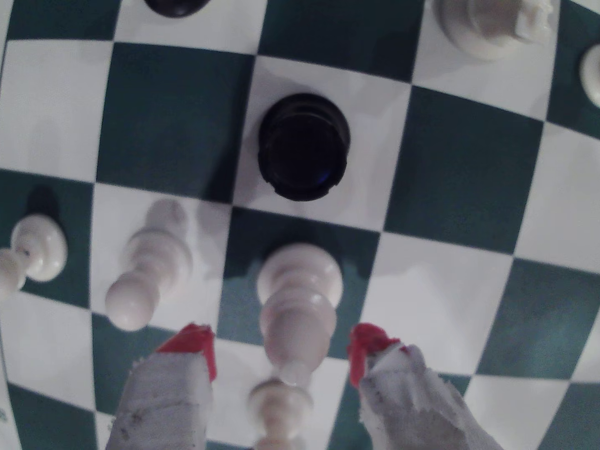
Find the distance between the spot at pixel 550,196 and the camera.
The estimated depth of the spot at pixel 550,196 from the camera is 12.2 centimeters.
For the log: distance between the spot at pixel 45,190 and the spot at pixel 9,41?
The spot at pixel 45,190 and the spot at pixel 9,41 sit about 4.7 centimeters from each other.
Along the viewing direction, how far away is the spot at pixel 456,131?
The photo places the spot at pixel 456,131 at a depth of 11.9 centimeters.
